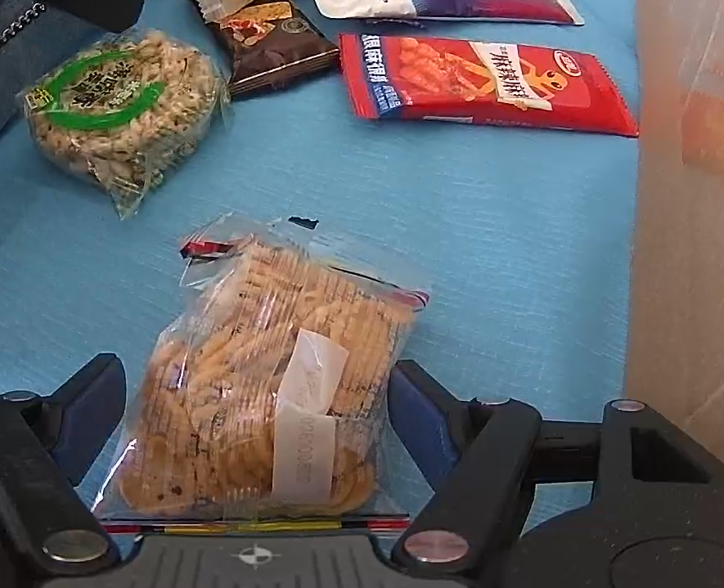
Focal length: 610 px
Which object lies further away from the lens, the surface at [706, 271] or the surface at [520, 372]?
the surface at [520, 372]

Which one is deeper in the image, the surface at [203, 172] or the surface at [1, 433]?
the surface at [203, 172]

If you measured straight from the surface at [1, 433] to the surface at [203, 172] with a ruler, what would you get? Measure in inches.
approx. 7.0 inches

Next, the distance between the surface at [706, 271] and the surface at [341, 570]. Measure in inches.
approx. 5.1 inches

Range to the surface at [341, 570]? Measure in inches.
approx. 2.3 inches

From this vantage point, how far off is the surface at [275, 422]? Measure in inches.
approx. 4.6 inches

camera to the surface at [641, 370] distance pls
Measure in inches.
approx. 7.1 inches

